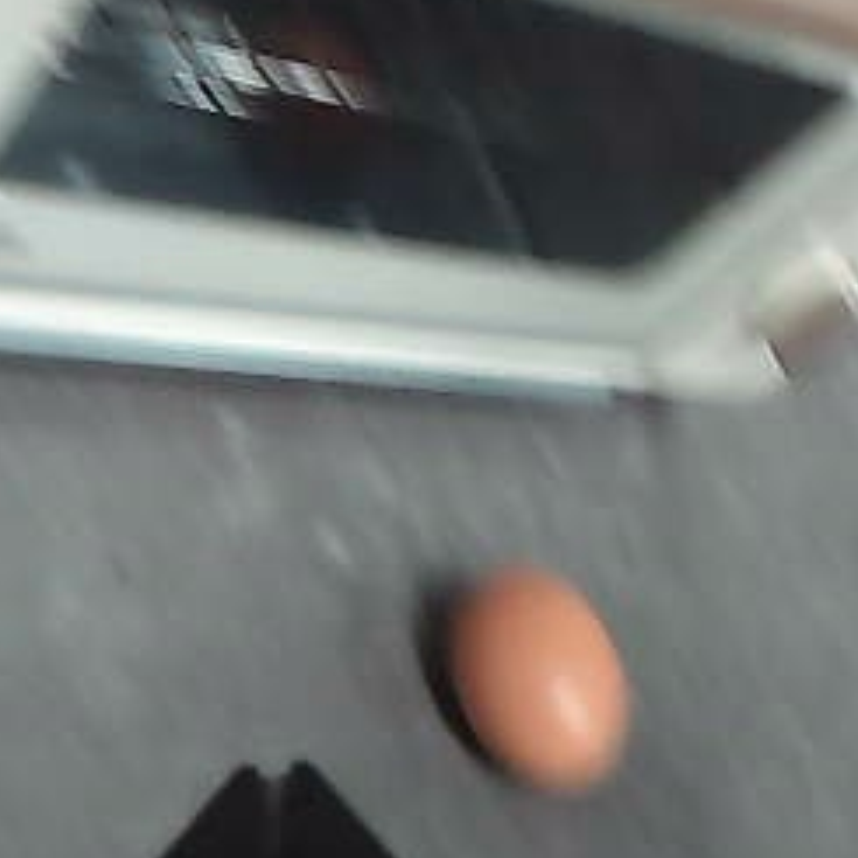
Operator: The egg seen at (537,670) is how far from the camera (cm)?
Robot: Looks like 41.9 cm.
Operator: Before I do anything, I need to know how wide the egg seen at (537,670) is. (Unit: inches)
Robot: I'd estimate 1.8 in.
